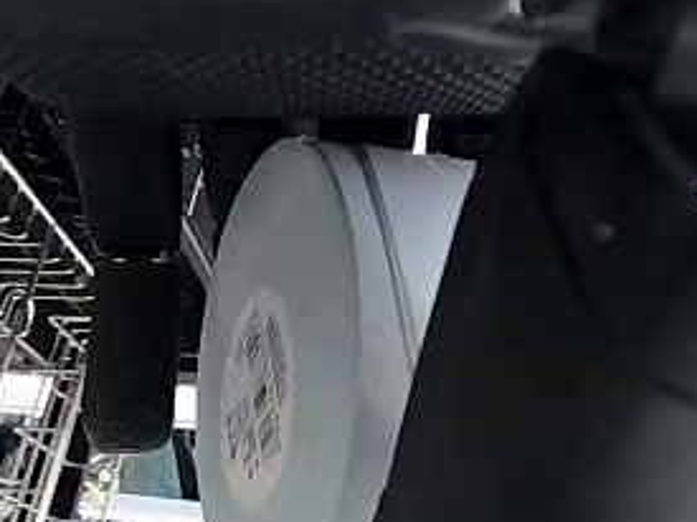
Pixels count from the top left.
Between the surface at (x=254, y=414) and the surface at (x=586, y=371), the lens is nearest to the surface at (x=586, y=371).
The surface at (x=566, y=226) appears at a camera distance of 4.8 cm.
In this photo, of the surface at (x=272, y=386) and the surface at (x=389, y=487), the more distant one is the surface at (x=272, y=386).
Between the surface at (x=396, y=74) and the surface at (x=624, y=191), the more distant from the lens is the surface at (x=396, y=74).
